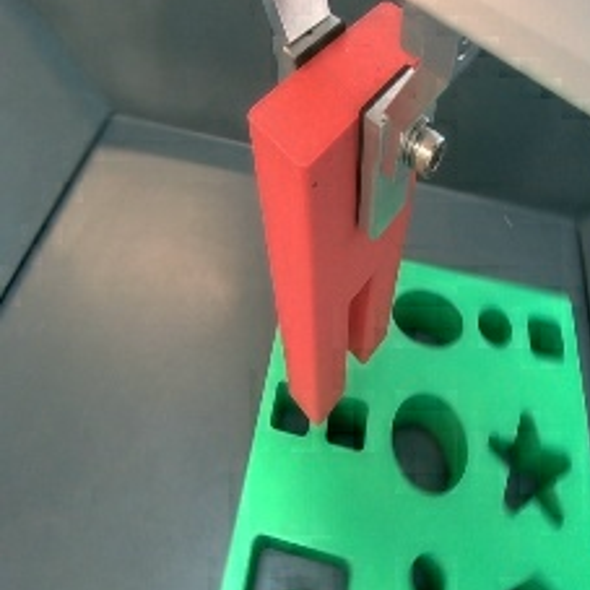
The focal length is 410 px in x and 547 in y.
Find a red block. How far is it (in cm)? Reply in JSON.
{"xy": [333, 284], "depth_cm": 15.2}
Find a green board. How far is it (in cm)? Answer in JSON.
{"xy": [453, 463], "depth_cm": 30.3}
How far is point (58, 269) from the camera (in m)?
0.385
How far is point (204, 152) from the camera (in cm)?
45.8
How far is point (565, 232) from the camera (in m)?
0.423
